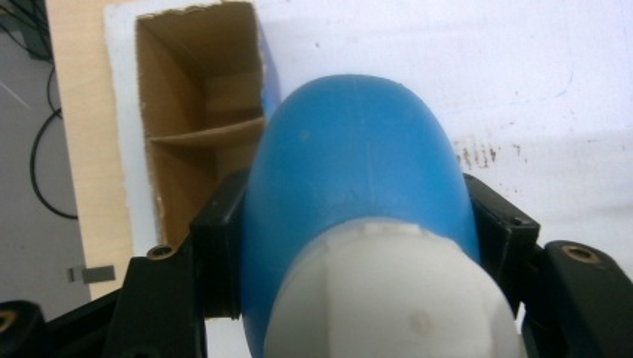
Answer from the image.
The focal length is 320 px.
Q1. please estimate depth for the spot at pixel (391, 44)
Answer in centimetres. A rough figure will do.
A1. 42 cm.

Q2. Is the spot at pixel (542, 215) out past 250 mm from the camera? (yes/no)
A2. Yes.

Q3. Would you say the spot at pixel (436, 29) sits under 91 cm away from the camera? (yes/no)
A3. Yes.

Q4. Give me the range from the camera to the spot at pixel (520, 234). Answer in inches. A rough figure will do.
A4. 3 in.

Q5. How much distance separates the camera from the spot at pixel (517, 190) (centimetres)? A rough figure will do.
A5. 42 cm.

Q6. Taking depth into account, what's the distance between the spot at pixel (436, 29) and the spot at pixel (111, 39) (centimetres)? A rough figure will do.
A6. 43 cm.

